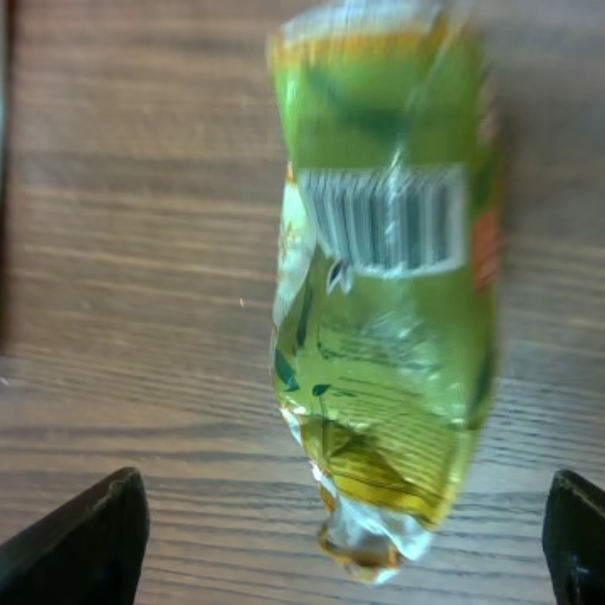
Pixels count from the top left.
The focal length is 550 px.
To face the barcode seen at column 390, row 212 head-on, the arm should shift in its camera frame up.
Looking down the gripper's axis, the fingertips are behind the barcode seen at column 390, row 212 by 34 millimeters.
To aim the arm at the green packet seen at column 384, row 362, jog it 9 millimeters right and 9 millimeters up.
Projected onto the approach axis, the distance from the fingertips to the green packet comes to 31 millimeters.
